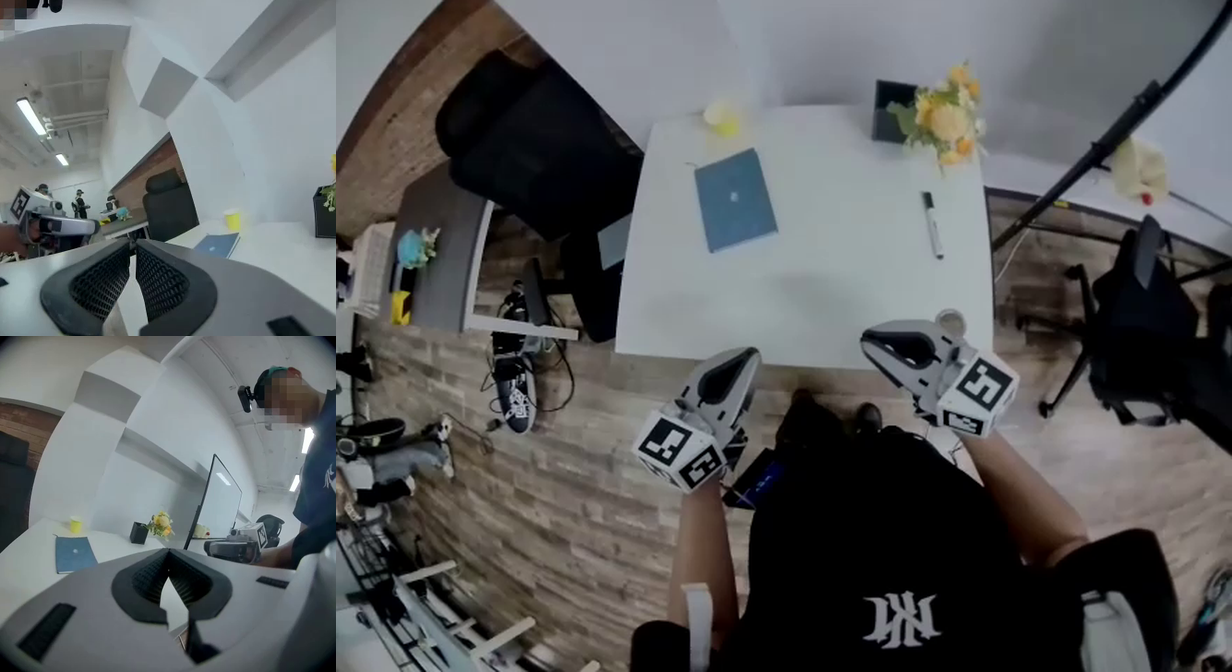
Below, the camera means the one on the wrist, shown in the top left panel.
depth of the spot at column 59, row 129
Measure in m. ~2.16 metres
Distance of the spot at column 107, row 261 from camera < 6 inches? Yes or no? yes
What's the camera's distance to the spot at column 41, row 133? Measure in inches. ~81 inches
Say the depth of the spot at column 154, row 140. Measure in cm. ~128 centimetres
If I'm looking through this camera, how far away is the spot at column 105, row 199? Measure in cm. ~460 centimetres
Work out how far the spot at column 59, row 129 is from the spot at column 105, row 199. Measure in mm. ~3142 millimetres
